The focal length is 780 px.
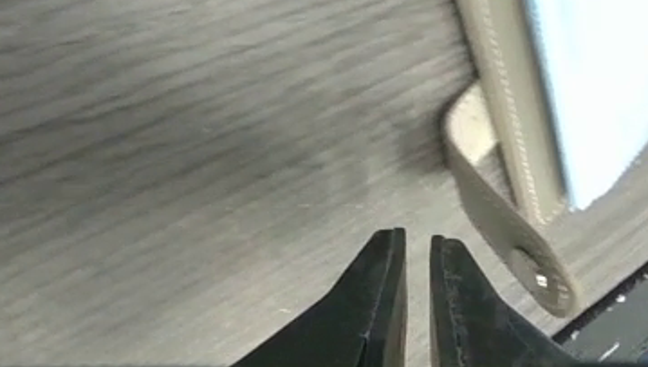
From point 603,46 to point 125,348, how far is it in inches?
4.70

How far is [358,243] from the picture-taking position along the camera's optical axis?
0.171 m

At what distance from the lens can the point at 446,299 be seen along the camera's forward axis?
0.106m

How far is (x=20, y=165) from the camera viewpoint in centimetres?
11.6

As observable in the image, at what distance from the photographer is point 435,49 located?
0.156 metres

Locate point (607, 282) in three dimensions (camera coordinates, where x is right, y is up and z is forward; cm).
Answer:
(10.2, -3.6, 27.0)

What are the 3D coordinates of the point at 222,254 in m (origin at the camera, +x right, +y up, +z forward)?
(-0.018, -0.013, 0.148)

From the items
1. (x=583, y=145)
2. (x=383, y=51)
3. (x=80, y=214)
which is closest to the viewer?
(x=80, y=214)

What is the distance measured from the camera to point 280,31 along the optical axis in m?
0.131

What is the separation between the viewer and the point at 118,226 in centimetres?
13.1

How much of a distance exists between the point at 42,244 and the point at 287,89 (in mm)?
46

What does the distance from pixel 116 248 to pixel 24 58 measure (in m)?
0.037

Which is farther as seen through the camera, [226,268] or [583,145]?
[583,145]

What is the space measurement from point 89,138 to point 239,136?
1.02 inches

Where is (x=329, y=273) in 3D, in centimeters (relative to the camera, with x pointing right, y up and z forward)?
(0.2, -1.9, 17.0)

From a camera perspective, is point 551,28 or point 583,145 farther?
point 583,145

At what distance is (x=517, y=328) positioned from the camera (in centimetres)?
9.4

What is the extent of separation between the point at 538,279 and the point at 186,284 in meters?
0.084

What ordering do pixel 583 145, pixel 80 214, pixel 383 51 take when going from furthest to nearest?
pixel 583 145 > pixel 383 51 > pixel 80 214

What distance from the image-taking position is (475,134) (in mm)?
175

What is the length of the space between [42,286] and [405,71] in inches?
2.95

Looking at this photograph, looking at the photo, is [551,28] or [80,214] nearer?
[80,214]

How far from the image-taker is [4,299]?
0.411ft
